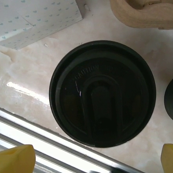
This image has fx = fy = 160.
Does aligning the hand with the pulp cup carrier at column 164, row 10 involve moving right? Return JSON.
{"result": true}

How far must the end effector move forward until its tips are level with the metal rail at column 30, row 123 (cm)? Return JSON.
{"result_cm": 13.7}

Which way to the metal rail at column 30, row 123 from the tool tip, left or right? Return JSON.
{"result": "left"}

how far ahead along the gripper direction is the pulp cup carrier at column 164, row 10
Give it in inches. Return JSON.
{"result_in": 3.6}

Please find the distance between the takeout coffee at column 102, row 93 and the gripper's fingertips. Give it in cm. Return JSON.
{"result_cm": 4.0}

